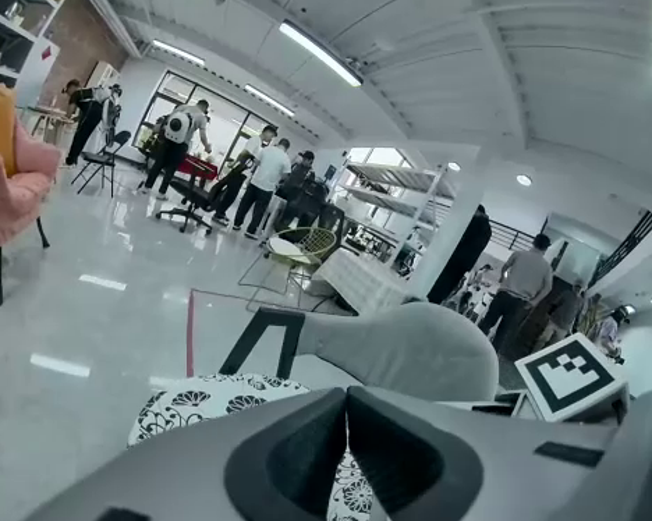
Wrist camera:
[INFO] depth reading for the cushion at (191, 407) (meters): 0.28
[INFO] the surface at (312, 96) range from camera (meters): 3.65
